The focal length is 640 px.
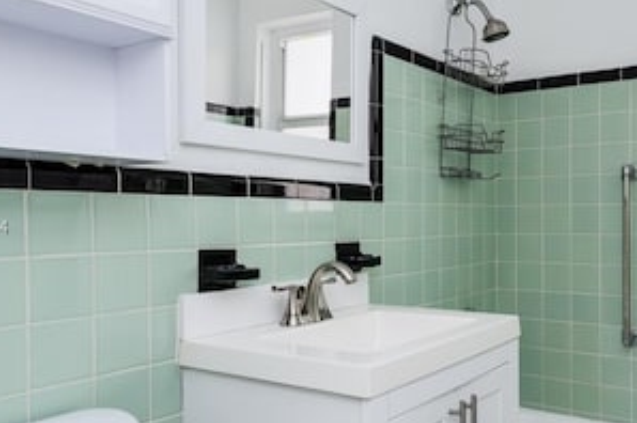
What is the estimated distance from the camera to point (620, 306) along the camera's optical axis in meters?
2.30

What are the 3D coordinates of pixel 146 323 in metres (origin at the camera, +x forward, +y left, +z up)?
(1.39, 0.34, -0.23)

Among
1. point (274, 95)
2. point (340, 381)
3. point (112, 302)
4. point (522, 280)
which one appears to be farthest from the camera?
point (522, 280)

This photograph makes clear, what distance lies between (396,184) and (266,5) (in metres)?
0.71

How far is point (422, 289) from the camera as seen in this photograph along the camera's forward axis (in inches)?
85.9

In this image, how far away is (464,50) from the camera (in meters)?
2.41

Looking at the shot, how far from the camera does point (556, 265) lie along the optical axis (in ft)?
8.09

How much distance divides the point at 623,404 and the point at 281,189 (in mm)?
1608

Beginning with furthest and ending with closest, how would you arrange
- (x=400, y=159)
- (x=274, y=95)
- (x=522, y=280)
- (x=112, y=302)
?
(x=522, y=280) > (x=400, y=159) > (x=274, y=95) > (x=112, y=302)

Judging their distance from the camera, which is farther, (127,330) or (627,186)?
(627,186)

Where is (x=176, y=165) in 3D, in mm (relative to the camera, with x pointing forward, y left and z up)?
(1457, 296, 97)

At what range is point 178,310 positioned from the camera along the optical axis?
144cm

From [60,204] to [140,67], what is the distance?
0.29 metres

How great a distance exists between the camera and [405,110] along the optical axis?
212cm

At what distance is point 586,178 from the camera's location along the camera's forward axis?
7.85 ft

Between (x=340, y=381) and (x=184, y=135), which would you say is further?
(x=184, y=135)

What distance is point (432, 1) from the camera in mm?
2311

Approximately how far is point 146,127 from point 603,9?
1.92 m

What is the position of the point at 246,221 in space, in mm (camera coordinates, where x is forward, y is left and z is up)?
(1594, 162, -25)

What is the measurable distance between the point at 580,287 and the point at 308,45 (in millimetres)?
1443

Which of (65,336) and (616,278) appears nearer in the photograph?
(65,336)

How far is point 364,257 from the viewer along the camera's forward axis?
1.87 m

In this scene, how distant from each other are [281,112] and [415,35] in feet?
2.53
